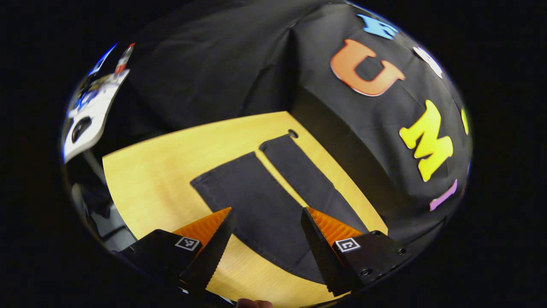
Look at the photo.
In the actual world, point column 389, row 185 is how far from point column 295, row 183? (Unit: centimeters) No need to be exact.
60cm.

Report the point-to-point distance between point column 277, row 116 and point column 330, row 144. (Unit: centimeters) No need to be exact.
31cm.

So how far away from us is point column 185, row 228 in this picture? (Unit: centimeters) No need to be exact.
8cm.

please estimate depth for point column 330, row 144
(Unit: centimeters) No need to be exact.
65cm.

